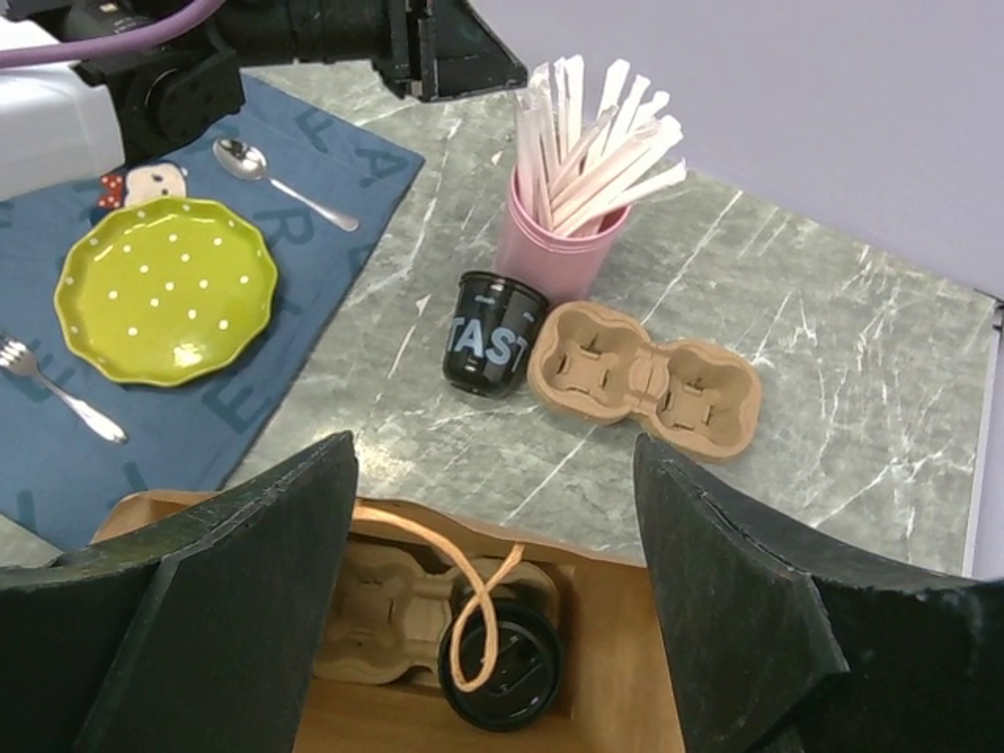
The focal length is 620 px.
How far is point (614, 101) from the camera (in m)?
0.498
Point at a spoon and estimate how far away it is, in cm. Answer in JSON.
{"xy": [242, 160], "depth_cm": 63.8}
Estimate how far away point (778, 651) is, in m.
0.066
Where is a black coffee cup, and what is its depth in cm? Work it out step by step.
Pixel: (499, 312)
Edge pixels: (471, 392), (509, 278)
Apparent size = √((509 - 471)² + (392 - 278)²) = 120 px
Real size ≈ 10.9 cm
Distance = focal length × real size / apparent size = 620 × 10.9 / 120 = 56.3 cm
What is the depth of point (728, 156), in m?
0.696
